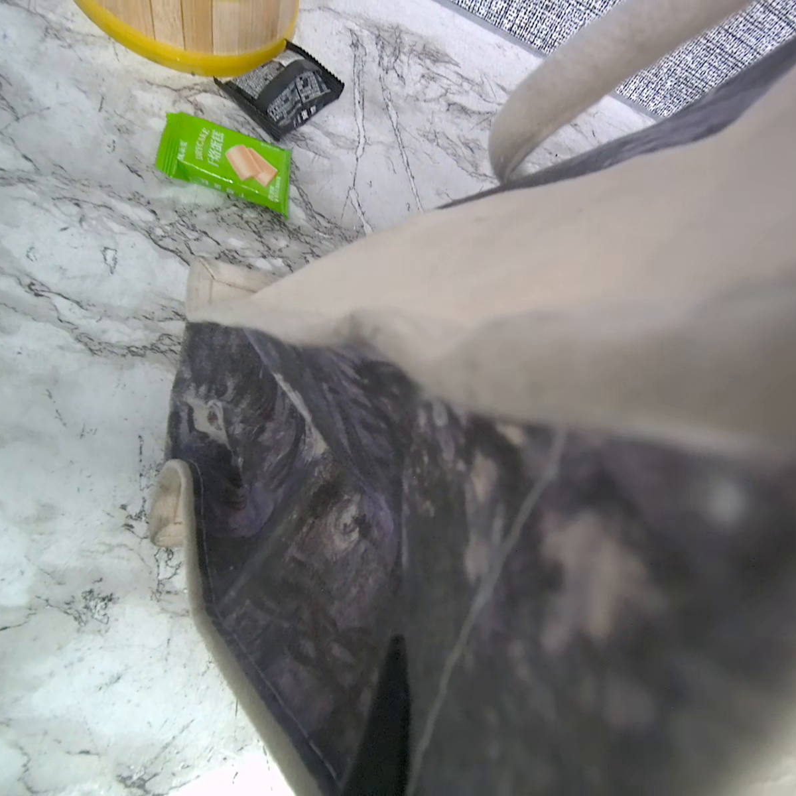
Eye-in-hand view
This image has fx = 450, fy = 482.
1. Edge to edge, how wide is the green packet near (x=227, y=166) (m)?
To fit around the green packet near (x=227, y=166), the fingers should spread 0.042 m.
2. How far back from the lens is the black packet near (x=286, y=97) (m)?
The distance between the camera and the black packet near (x=286, y=97) comes out to 0.313 m.
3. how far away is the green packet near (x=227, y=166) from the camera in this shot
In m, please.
The z-distance from the camera to the green packet near (x=227, y=166) is 0.290 m.
